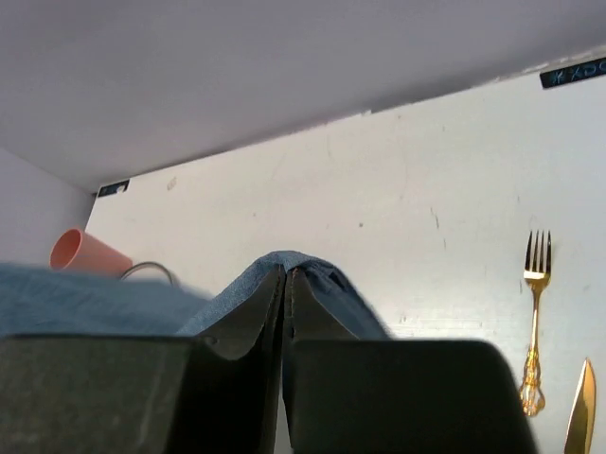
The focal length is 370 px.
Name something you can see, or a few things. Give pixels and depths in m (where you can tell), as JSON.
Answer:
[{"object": "pink cup", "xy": [87, 253], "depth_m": 0.677}, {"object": "cloth", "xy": [312, 270]}]

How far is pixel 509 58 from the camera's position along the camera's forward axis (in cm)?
56.6

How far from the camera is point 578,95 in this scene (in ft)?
1.647

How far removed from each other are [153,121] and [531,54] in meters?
0.672

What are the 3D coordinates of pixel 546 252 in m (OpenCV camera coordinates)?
(0.291, 0.023, 0.439)

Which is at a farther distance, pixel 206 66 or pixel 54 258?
pixel 54 258

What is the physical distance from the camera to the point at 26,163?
0.868 m

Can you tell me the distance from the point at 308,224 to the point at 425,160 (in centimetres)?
20.8

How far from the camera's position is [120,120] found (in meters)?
0.739

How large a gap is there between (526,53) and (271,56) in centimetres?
39.3

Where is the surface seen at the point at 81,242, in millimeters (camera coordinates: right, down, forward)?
(-402, 18, 668)

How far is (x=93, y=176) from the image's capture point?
3.052ft

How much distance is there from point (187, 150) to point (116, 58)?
242mm

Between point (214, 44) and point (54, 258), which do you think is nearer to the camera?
point (214, 44)

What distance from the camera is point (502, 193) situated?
1.611 ft

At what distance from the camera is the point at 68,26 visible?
55.6 cm

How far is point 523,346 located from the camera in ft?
1.345

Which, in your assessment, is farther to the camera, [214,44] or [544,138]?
[214,44]
